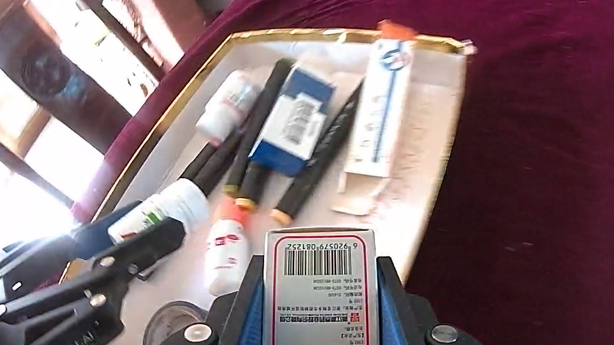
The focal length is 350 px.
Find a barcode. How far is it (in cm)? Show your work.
Position in the image: (318, 263)
Endpoints: (285, 264), (350, 260)
Size in the image = √((350 - 285)² + (264 - 260)²) = 65 px
Real size ≈ 2.0 cm
Depth = focal length · real size / size in the image = 350 · 2.0 / 65 = 10.8 cm
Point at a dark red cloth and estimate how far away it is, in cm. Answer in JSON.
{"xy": [594, 175], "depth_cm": 18.7}
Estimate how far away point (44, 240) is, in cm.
15.6
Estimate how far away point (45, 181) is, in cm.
52.7
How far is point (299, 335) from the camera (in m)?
0.098
